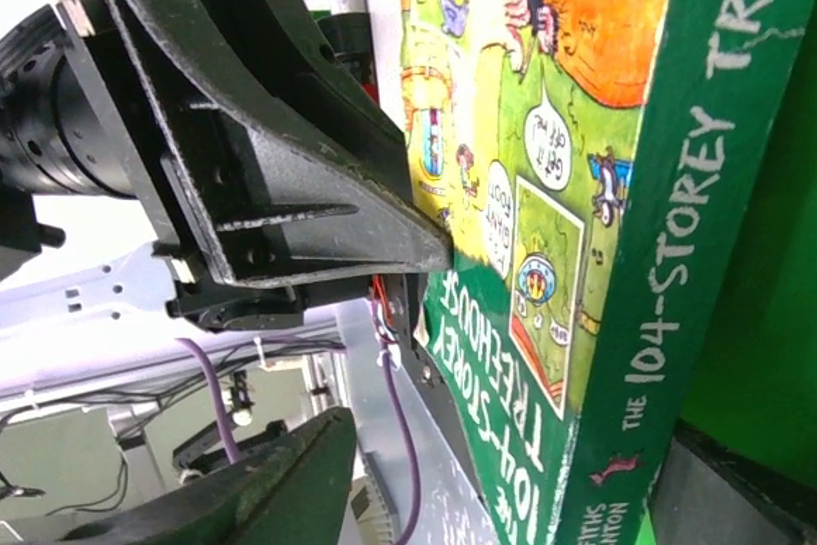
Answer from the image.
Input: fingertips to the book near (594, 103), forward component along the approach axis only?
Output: 7 mm
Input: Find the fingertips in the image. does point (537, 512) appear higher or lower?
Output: lower
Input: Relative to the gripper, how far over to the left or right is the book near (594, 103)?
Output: 16 mm right
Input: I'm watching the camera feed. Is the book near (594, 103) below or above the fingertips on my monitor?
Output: above
